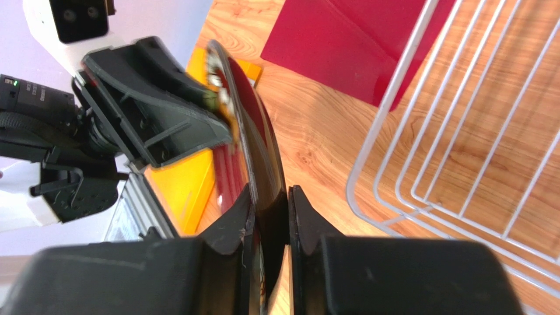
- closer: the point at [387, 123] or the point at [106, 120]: The point at [106, 120].
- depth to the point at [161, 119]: 0.217 m.
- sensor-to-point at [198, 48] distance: 0.606 m.
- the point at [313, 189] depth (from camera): 0.358 m.
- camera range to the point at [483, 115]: 0.248 m.
